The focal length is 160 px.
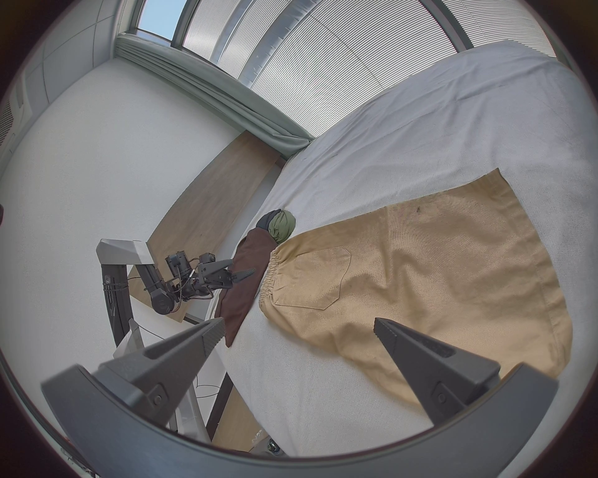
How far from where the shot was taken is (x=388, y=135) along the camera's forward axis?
0.387 m

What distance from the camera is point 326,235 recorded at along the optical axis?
31.7cm

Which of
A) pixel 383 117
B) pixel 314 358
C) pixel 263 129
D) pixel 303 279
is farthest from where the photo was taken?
pixel 263 129

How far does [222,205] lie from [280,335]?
37.36 inches

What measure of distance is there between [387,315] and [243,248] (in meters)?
0.555

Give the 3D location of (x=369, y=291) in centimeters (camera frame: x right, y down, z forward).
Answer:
(9.8, 7.1, 20.5)

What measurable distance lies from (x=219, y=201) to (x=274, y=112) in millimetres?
796

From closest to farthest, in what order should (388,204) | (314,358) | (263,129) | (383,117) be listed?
(314,358), (388,204), (383,117), (263,129)

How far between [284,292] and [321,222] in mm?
195

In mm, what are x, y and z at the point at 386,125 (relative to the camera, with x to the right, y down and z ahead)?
(294, -377, 424)

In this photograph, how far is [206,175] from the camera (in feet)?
3.204

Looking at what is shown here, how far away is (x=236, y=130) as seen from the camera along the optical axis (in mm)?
1190

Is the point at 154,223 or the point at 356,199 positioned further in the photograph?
the point at 154,223

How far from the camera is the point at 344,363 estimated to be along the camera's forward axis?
0.588ft

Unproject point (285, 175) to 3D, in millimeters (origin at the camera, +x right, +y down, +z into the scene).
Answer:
(-84, -434, 1051)

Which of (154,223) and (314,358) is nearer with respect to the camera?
(314,358)

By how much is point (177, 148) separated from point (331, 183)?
1154 mm

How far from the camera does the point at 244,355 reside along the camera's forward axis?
1.134ft

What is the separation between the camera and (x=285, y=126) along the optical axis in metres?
1.117

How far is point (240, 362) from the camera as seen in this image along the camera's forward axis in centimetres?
33.9

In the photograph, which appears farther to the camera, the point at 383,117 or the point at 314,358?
the point at 383,117

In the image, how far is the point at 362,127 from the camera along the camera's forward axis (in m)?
0.575

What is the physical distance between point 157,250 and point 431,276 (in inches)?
44.09
